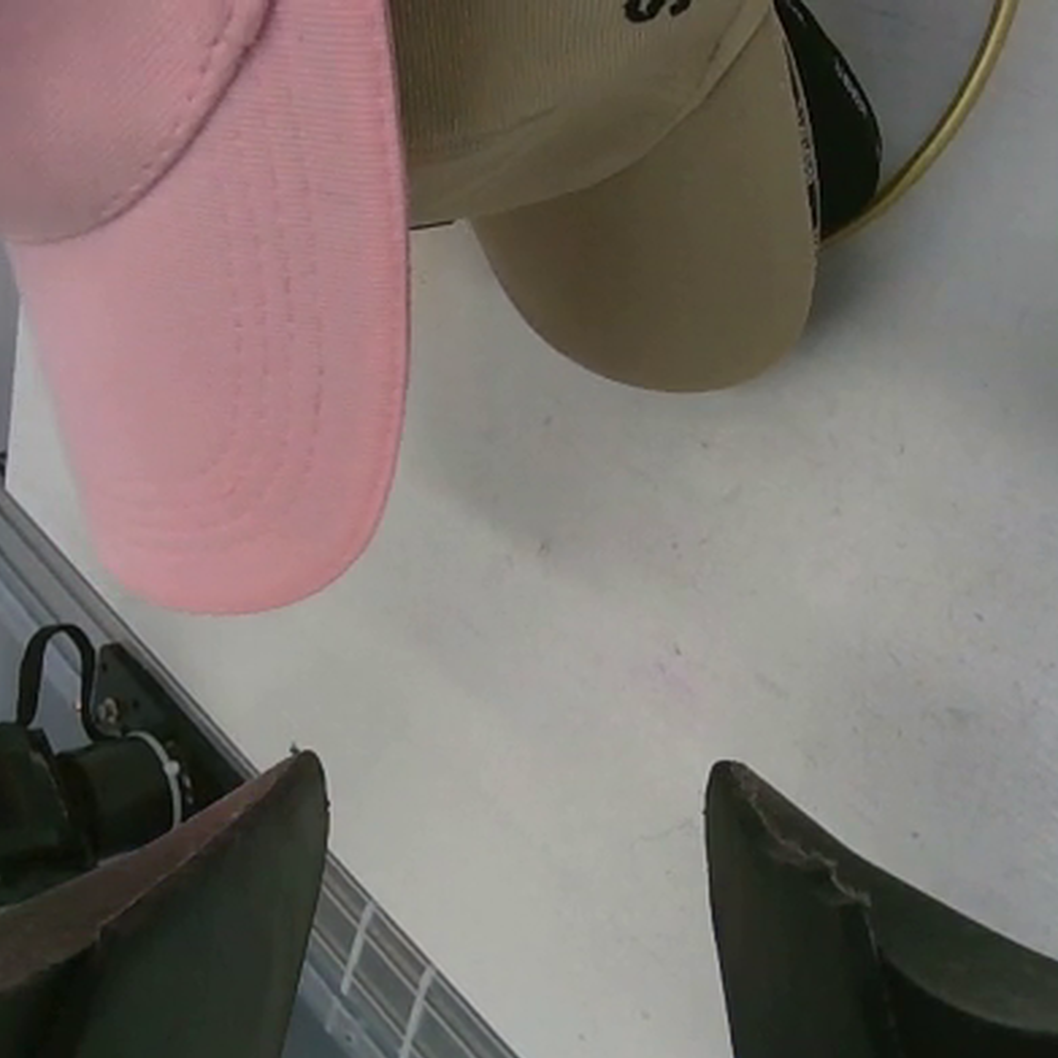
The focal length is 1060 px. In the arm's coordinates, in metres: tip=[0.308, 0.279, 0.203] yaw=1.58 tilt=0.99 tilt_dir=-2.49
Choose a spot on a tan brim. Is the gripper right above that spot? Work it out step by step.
Tan brim: pixel (669, 277)
Spot straight below the gripper: (1001, 651)
Error right in the image ≈ -0.058 m
Error up in the image ≈ 0.093 m
Image right, in the arm's axes = (cos(yaw), sin(yaw)) = (cos(1.58), sin(1.58)) = (-0.009, 1.000)
Image up, in the arm's axes = (-sin(yaw), cos(yaw)) = (-1.000, -0.009)
Move = error right * image right + error up * image up = -0.058 * (-0.009, 1.000) + 0.093 * (-1.000, -0.009) = (-0.092, -0.059) m
Target = tip + move = (0.308, 0.279) + (-0.092, -0.059) = (0.216, 0.220) m
Length of the move = sqrt((-0.092)^2 + (-0.059)^2) = 0.109 m
Lined up (within 0.02 m)? 0.109 >= 0.02, so no
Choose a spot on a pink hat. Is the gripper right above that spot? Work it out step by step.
Pink hat: pixel (182, 163)
Spot straight below the gripper: (1001, 651)
Error right in the image ≈ -0.061 m
Error up in the image ≈ 0.093 m
Image right, in the arm's axes = (cos(yaw), sin(yaw)) = (cos(1.58), sin(1.58)) = (-0.009, 1.000)
Image up, in the arm's axes = (-sin(yaw), cos(yaw)) = (-1.000, -0.009)
Move = error right * image right + error up * image up = -0.061 * (-0.009, 1.000) + 0.093 * (-1.000, -0.009) = (-0.092, -0.062) m
Target = tip + move = (0.308, 0.279) + (-0.092, -0.062) = (0.216, 0.217) m
Length of the move = sqrt((-0.092)^2 + (-0.062)^2) = 0.111 m
Lined up (within 0.02 m)? 0.111 >= 0.02, so no
